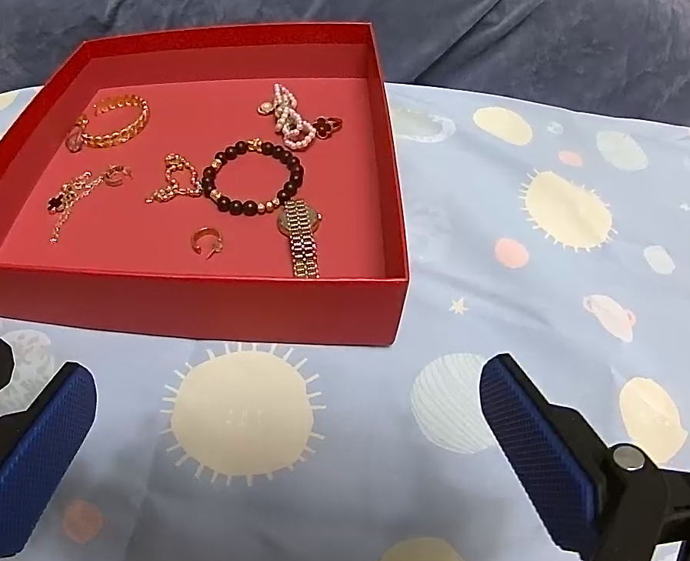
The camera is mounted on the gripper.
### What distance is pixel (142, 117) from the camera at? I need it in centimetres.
I'd estimate 30.9 centimetres.

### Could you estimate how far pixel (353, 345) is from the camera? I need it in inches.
8.6 inches.

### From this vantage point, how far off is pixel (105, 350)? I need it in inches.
Roughly 8.2 inches from the viewpoint.

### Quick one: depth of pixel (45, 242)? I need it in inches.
I'd say 9.6 inches.

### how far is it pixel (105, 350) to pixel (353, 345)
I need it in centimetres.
Around 12.0 centimetres.

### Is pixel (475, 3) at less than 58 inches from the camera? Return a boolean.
True

